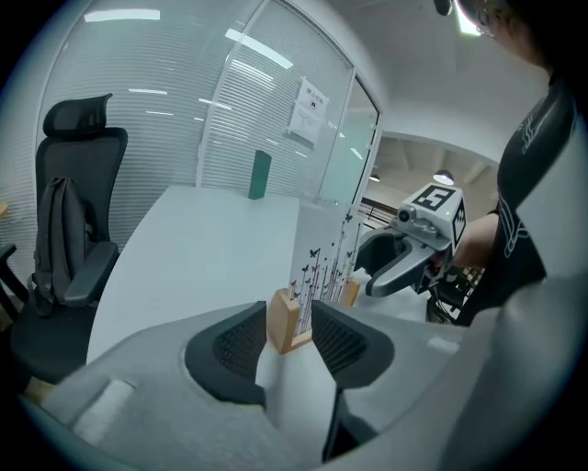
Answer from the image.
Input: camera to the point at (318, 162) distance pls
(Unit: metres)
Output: 1.196 metres
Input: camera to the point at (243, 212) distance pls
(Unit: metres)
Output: 0.476 metres
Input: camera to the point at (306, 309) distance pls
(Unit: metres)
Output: 0.124 metres
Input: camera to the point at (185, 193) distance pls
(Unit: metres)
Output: 0.522 metres
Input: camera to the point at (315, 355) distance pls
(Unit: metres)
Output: 0.113 metres
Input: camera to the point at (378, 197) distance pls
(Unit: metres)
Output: 4.978 metres
